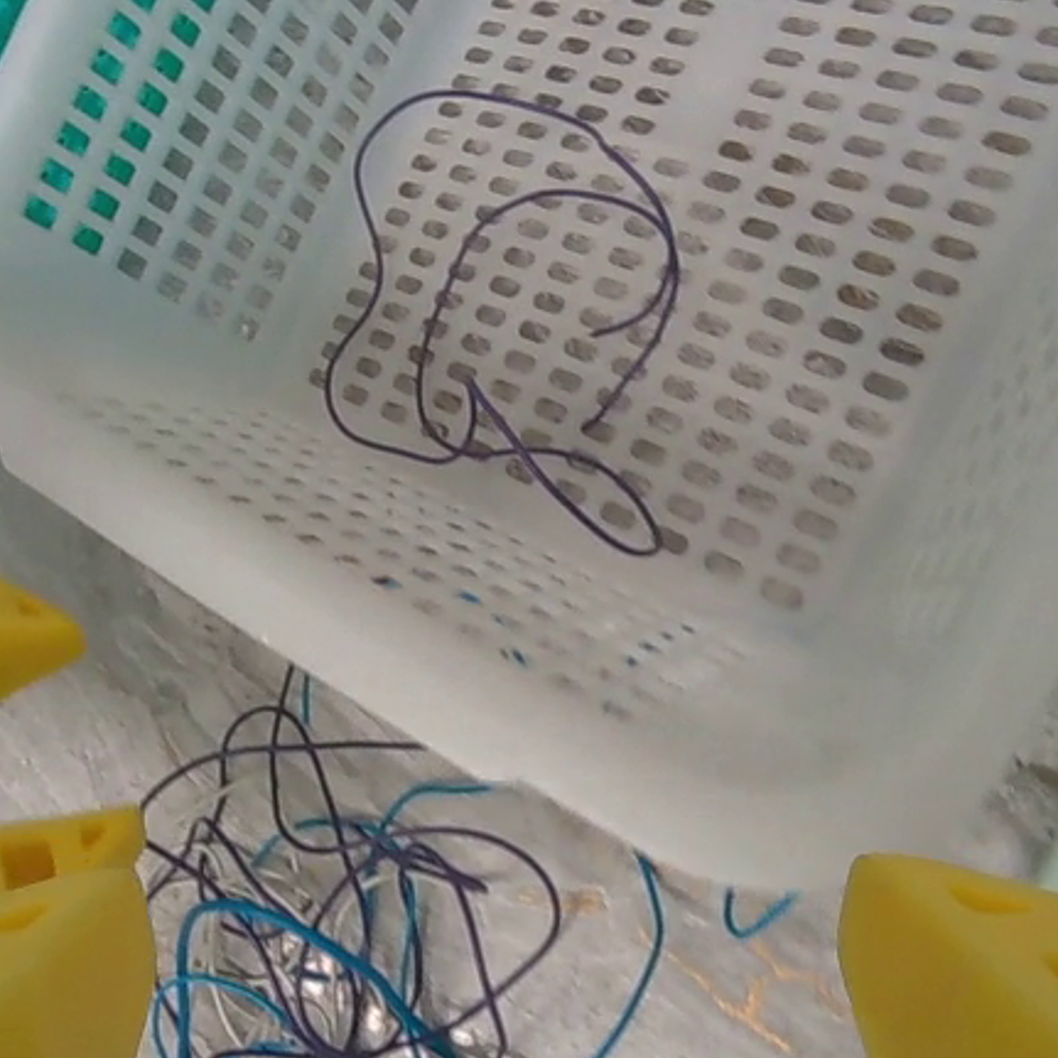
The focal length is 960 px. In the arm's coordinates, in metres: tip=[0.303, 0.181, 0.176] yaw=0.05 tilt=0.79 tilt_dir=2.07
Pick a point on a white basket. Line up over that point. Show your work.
White basket: at (963, 190)
Spot straight below the gripper: (647, 864)
Error right in the image ≈ 0.066 m
Error up in the image ≈ 0.153 m
Image right, in the arm's axes = (cos(yaw), sin(yaw)) = (cos(0.05), sin(0.05)) = (0.999, 0.050)
Image up, in the arm's axes = (-sin(yaw), cos(yaw)) = (-0.050, 0.999)
Move = error right * image right + error up * image up = 0.066 * (0.999, 0.050) + 0.153 * (-0.050, 0.999) = (0.058, 0.156) m
Target = tip + move = (0.303, 0.181) + (0.058, 0.156) = (0.361, 0.337) m
Length of the move = sqrt(0.058^2 + 0.156^2) = 0.166 m
Already lined up (within 0.02 m)? 0.166 >= 0.02, so no
